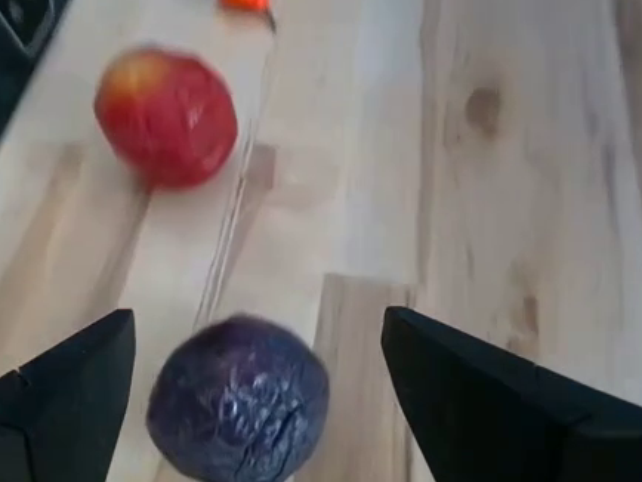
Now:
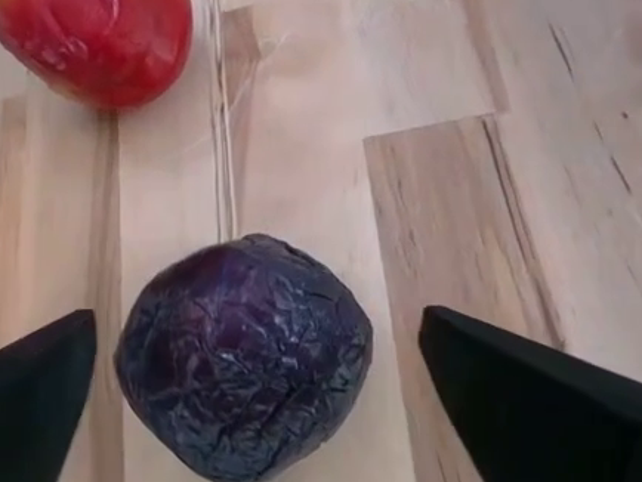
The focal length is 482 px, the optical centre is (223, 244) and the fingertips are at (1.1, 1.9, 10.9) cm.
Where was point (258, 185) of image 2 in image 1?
[241, 277]
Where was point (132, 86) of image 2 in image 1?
[177, 179]
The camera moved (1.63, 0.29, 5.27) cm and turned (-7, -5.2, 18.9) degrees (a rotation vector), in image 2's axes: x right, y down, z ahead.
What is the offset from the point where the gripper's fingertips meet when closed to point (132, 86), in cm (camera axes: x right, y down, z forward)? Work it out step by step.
In image 1: (177, 179)
Lens distortion: small
With the camera's turn undone = (177, 179) rotated by (7, 5.2, -18.9) degrees = (191, 131)
Shift in x = 191 - 132 = 59 px
Pixels from centre = 191 - 223 = -32 px
Depth = (focal length · move right - pixels from centre · move ahead) / shift = (482 · 1.63 - (-32) · 5.27) / 59 = (785.66 - (-168.64)) / 59 = 954.3 / 59 = 16.2 cm
Right of the camera = (x - centre x) · depth / focal length = (132 - 223) · 16.2 / 482 = -3.1 cm
Down from the camera = (y - centre y) · depth / focal length = (86 - 244) · 16.2 / 482 = -5.3 cm
Offset = (right, down, depth) - fingertips = (-3.1, -5.3, 16.2) - (1.1, 1.9, 10.9) = (-4.2, -7.2, 5.3) cm
Between the fingers? no
